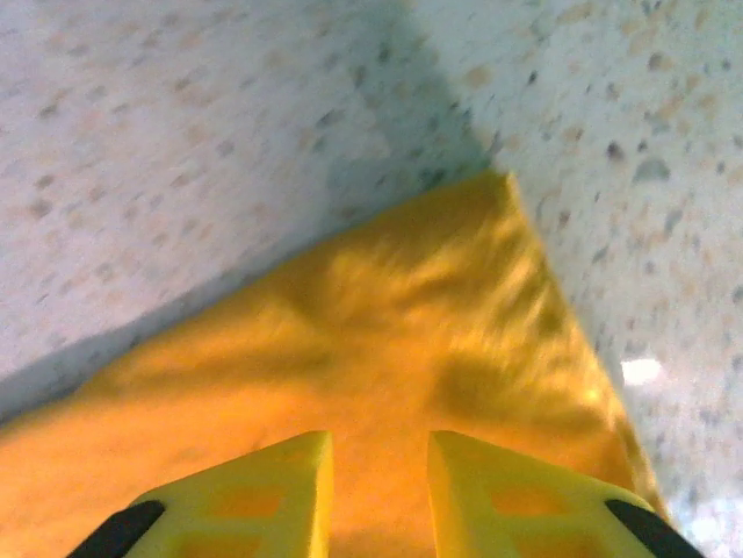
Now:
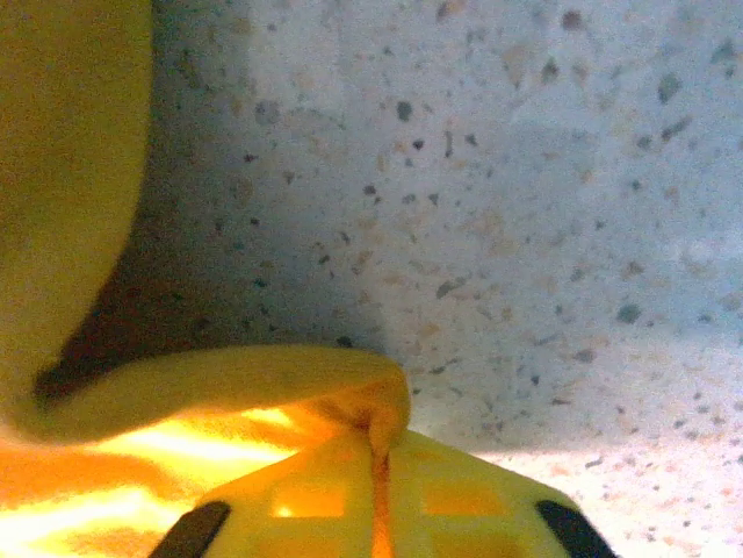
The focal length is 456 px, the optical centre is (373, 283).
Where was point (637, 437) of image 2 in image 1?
out of view
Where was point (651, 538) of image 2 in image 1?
out of view
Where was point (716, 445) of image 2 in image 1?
out of view
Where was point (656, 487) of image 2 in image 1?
out of view
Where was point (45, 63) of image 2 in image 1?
out of view
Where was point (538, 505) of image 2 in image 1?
on the gripper
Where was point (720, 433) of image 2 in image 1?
out of view
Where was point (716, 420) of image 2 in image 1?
out of view
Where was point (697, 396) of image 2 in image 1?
out of view
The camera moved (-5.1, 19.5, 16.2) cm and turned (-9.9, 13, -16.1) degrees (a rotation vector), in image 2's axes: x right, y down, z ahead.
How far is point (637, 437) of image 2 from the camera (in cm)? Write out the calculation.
Match in image 1: out of view, so can't triangulate
Estimated depth ≈ 8.7 cm
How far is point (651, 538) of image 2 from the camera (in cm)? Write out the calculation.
Match in image 1: out of view, so can't triangulate
Estimated depth ≈ 10.5 cm
